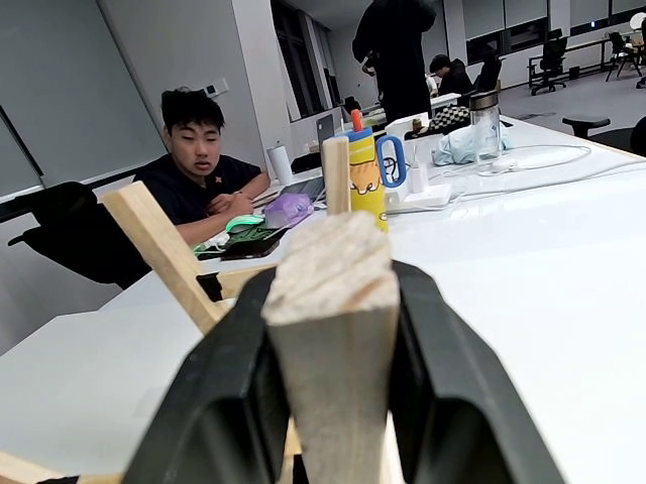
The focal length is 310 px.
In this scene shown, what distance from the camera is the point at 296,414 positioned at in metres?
0.07

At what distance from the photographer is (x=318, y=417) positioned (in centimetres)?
7.1

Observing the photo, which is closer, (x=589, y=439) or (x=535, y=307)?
(x=589, y=439)

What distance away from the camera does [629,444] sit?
20.2 cm

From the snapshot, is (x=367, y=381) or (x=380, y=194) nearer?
(x=367, y=381)

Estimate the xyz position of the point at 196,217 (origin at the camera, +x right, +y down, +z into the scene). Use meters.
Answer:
(-0.473, -0.142, 1.093)

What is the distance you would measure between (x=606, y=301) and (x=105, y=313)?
0.85m

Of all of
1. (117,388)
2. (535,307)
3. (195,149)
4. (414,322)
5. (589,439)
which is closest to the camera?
(414,322)

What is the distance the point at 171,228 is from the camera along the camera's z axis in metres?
0.18

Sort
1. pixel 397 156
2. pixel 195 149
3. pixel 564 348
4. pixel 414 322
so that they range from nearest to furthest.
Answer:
pixel 414 322
pixel 564 348
pixel 397 156
pixel 195 149

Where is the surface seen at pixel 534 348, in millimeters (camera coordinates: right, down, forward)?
(195, 87, 292)

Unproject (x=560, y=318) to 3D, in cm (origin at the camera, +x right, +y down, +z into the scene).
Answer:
(23.7, 6.3, 31.4)

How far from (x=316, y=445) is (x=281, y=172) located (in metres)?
1.44

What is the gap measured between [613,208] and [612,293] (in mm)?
232

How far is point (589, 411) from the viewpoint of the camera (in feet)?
0.75

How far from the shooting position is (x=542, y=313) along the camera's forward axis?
1.072 feet

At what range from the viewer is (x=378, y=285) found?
0.208ft

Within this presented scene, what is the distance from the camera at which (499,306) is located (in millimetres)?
354

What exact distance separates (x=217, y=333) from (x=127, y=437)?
0.39 metres

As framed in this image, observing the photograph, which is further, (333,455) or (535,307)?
(535,307)

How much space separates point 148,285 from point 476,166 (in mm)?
899

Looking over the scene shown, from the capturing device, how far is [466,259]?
0.46 metres

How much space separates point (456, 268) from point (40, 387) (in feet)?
2.16
